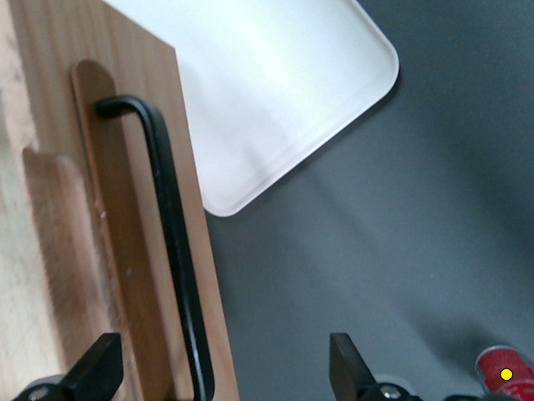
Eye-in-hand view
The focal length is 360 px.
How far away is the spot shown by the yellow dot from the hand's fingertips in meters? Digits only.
0.319
